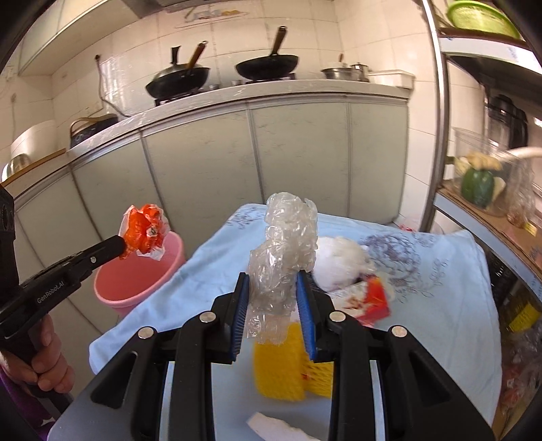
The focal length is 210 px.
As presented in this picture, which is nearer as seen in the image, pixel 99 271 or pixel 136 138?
pixel 99 271

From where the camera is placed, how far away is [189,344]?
6.1cm

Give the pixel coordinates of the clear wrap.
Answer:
[284,247]

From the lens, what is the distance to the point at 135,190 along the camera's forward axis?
67.4 cm

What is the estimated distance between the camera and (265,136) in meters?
0.704

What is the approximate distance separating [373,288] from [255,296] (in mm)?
123

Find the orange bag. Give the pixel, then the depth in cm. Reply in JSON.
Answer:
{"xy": [143, 230], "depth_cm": 17.1}

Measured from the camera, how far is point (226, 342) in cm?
6.9

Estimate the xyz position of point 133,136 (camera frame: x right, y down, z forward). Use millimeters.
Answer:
(-492, -310, 575)

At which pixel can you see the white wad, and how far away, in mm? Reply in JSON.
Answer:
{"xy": [338, 261], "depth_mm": 199}

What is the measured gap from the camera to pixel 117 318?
0.686 m

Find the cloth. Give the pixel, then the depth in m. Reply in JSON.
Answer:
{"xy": [440, 288], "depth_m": 0.219}

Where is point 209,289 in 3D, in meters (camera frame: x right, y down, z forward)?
(-0.092, 0.098, 0.291)

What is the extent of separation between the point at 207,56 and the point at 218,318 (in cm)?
135.1

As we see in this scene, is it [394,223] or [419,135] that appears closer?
[419,135]

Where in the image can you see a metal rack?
[440,112]

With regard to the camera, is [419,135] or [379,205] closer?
[419,135]

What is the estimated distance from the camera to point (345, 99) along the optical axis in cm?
68.4

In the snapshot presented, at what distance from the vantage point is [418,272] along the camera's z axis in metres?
0.256

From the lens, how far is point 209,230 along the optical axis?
0.844m

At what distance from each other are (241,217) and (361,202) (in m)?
0.737

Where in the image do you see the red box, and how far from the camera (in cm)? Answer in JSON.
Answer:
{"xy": [369, 300], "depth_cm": 17.0}

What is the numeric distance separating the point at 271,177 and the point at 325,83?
1.405 ft
